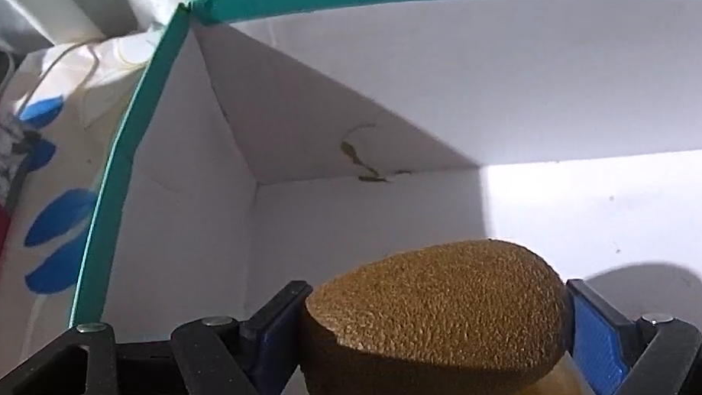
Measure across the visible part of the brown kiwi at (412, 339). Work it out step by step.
Physical size ≈ 6.0 cm
Edge pixels: (300, 364), (567, 306)
Size in pixels = √((567 − 300)² + (364 − 306)²) = 273 px
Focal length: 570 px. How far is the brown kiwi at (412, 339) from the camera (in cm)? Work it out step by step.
Depth = focal length × physical size ÷ size in pixels = 570 × 6.0 ÷ 273 = 12.5 cm
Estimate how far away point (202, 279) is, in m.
0.186
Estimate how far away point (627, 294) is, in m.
0.223
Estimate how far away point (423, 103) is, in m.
0.230
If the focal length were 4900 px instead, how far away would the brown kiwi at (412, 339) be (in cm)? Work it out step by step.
Depth = focal length × physical size ÷ size in pixels = 4900 × 6.0 ÷ 273 = 107.7 cm
